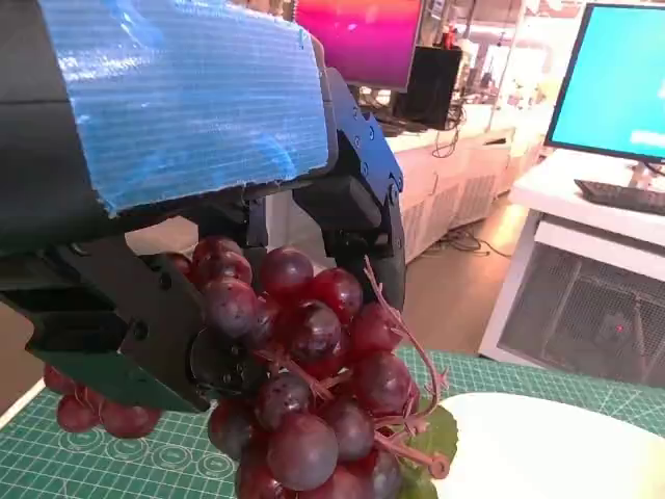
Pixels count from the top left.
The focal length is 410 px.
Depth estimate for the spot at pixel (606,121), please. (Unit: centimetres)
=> 109.7cm
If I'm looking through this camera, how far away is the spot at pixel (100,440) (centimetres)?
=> 29.5cm
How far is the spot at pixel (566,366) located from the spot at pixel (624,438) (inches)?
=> 54.7in
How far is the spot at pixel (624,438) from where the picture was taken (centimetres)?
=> 30.2cm
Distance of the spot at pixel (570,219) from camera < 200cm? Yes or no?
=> yes
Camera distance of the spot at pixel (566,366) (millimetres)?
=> 1494mm
